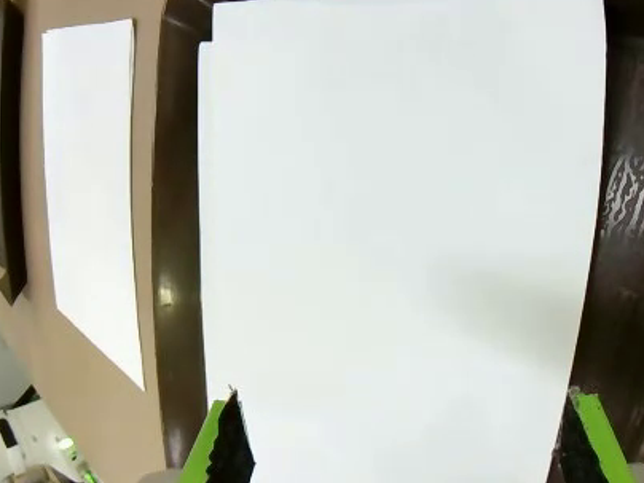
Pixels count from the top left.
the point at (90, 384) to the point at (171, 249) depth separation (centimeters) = 23.6
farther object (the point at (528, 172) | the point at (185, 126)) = point at (185, 126)
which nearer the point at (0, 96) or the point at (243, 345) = point at (243, 345)
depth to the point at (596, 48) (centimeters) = 15.4
